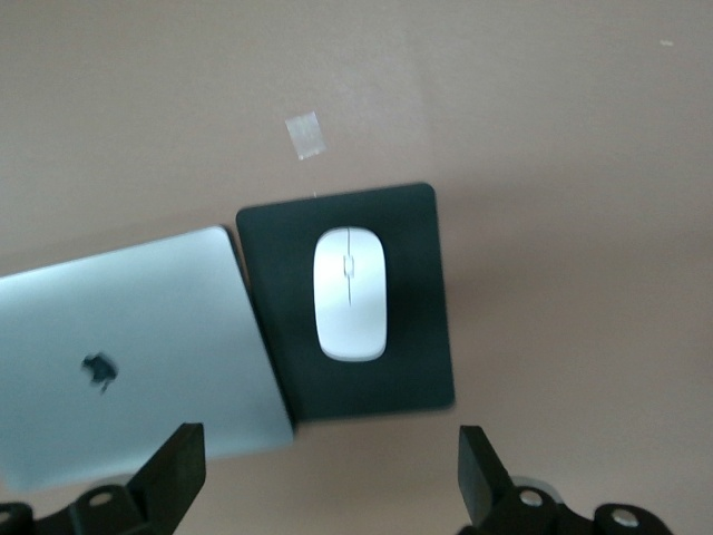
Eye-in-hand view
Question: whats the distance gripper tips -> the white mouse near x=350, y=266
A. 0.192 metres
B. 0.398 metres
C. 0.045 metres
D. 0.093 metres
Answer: A

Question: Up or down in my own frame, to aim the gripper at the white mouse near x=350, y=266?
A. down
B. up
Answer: B

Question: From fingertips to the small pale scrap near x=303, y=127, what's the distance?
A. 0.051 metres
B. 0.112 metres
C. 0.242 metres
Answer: C

